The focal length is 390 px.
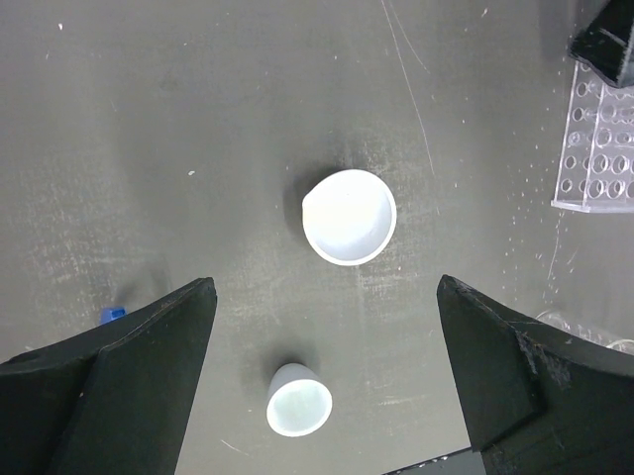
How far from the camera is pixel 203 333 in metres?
0.136

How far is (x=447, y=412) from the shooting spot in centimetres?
34.9

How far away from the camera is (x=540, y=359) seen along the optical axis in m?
0.077

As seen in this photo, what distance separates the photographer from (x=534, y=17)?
0.944 ft

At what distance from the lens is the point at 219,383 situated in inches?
11.41

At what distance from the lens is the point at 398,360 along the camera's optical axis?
1.065ft

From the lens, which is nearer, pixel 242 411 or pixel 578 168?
pixel 242 411

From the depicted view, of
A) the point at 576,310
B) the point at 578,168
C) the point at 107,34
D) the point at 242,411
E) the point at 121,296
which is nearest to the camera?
the point at 107,34

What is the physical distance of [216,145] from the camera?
254 millimetres

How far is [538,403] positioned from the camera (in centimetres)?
7.8

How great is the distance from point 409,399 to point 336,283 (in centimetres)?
13.1

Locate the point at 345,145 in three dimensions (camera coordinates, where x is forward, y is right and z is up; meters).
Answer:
(0.274, 0.016, 0.065)

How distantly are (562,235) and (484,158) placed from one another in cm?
10.8

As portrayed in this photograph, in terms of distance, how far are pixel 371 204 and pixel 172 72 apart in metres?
0.153

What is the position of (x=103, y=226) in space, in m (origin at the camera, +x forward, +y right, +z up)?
(0.247, -0.141, 0.008)

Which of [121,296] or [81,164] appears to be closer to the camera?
[81,164]

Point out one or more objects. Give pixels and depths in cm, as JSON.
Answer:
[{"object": "small pale round dish", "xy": [349, 217], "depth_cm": 27.1}, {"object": "smaller round dish", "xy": [300, 398], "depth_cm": 27.8}]

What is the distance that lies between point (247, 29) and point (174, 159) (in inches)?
3.74
